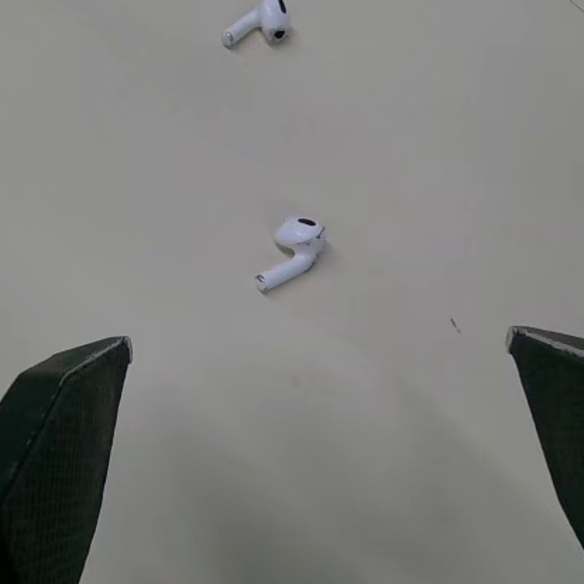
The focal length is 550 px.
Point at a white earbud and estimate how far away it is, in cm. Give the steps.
Pixel: (299, 236)
Opposite edges: (268, 290), (313, 220)
Size in the image = sqrt((313 - 268)^2 + (290 - 220)^2) = 83 px
Real size ≈ 2.9 cm
Distance from the camera = focal length * real size / size in the image = 550 * 2.9 / 83 = 19.2 cm
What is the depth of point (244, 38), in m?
0.238
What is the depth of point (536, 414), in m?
0.094
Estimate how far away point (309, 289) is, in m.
0.198
